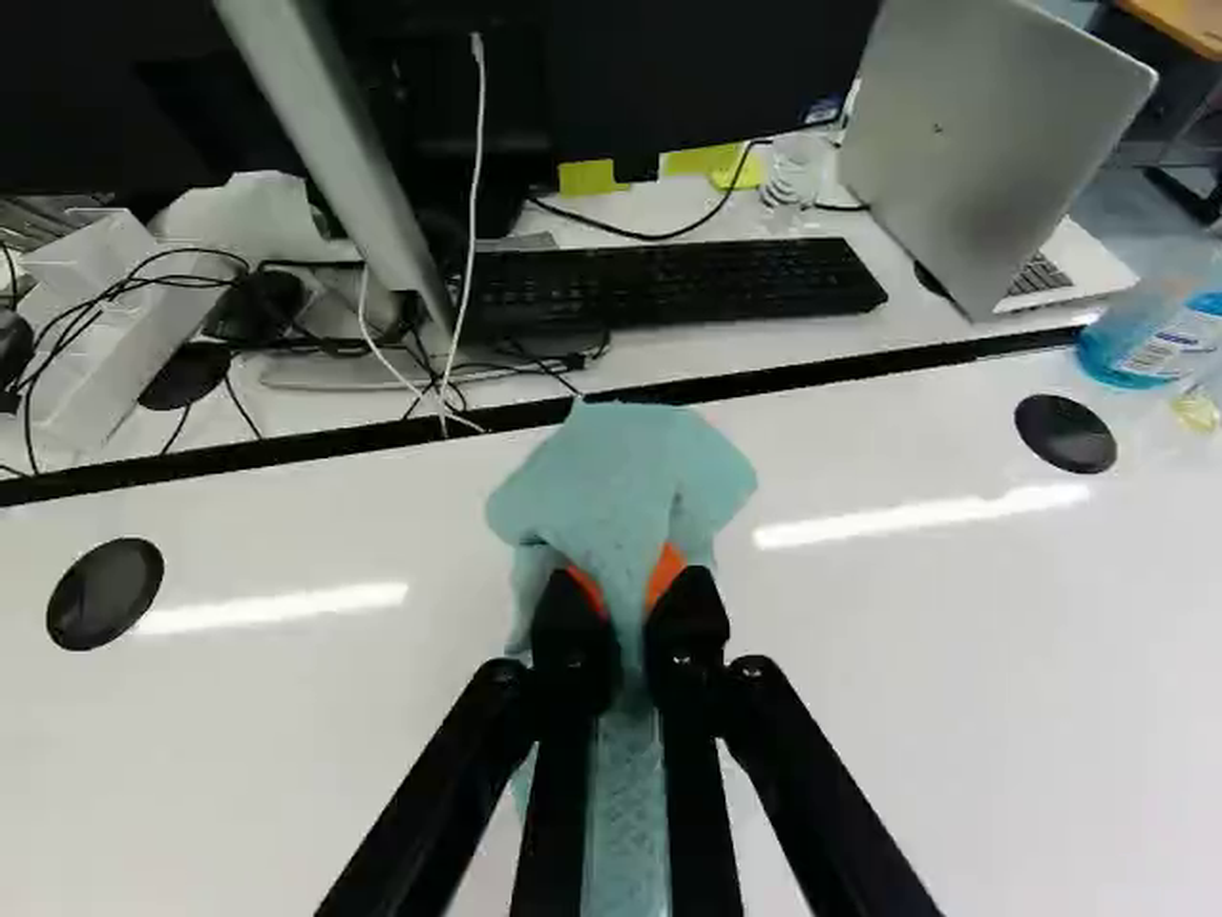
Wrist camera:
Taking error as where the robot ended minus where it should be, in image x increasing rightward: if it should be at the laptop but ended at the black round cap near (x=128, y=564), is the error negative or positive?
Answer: negative
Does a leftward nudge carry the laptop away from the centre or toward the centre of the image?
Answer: toward the centre
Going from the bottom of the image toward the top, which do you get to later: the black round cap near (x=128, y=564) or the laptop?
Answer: the laptop
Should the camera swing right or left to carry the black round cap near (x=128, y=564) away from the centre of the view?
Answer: right
